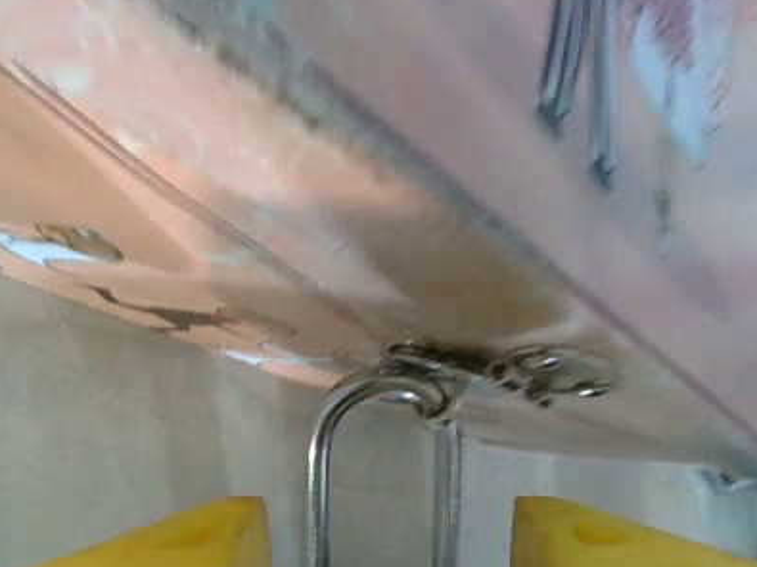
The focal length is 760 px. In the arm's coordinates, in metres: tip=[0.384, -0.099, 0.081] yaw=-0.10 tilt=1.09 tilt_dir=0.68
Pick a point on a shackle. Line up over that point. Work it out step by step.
Shackle: at (319, 529)
Spot straight below the gripper: (100, 506)
Error right in the image ~ 0.019 m
Error up in the image ~ -0.003 m
Image right, in the arm's axes = (cos(yaw), sin(yaw)) = (cos(-0.10), sin(-0.10)) = (0.995, -0.100)
Image up, in the arm's axes = (-sin(yaw), cos(yaw)) = (0.100, 0.995)
Move = error right * image right + error up * image up = 0.019 * (0.995, -0.100) + (-0.003) * (0.100, 0.995) = (0.019, -0.005) m
Goal = tip + move = (0.384, -0.099) + (0.019, -0.005) = (0.403, -0.104) m
Distance to move = sqrt(0.019**2 + (-0.005)**2) = 0.01965 m
Lined up already (within 0.02 m)? 0.01965 < 0.02, so yes
